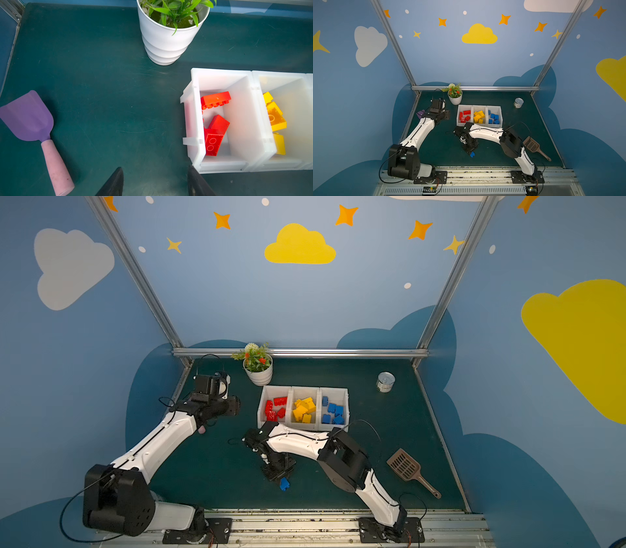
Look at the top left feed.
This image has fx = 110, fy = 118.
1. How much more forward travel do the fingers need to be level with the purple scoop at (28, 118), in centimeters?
Looks like 12.7 cm.
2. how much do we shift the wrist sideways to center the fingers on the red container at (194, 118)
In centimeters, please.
Something like 7.0 cm right.
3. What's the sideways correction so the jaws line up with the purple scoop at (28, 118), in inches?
Maybe 9.8 in left.
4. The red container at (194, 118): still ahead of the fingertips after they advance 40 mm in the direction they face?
yes
